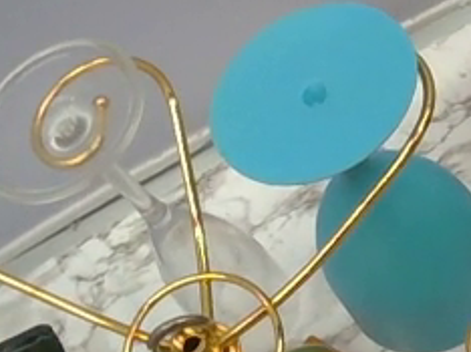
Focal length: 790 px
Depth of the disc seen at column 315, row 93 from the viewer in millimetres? 270
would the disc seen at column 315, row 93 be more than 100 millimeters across no
